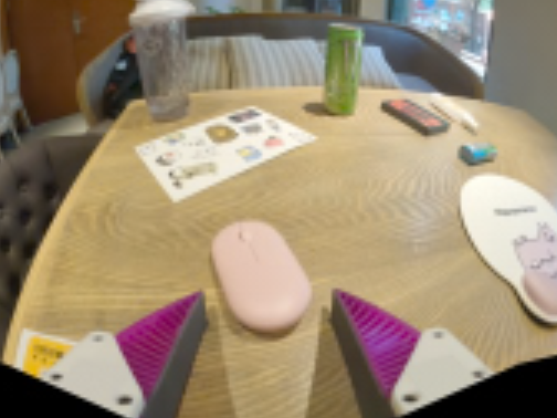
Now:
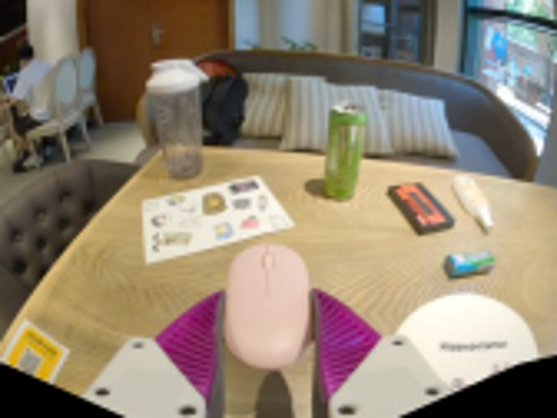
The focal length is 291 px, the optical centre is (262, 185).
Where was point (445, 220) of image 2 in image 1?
[442, 124]
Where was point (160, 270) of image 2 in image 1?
[196, 204]
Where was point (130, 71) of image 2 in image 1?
[54, 66]
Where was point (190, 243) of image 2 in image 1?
[218, 171]
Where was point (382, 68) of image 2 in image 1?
[317, 21]
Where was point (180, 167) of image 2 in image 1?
[167, 108]
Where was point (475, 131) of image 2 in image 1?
[416, 71]
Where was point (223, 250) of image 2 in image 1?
[260, 169]
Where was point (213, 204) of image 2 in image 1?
[221, 134]
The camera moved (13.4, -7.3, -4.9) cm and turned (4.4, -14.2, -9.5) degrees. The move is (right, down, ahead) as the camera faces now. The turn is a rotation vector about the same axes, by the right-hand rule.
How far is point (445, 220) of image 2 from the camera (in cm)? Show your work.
Match in image 1: (442, 124)
Lens distortion: too large to triangulate
Depth ≈ 39.0 cm
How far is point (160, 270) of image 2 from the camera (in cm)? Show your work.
Match in image 1: (196, 204)
Lens distortion: too large to triangulate
Depth ≈ 34.7 cm
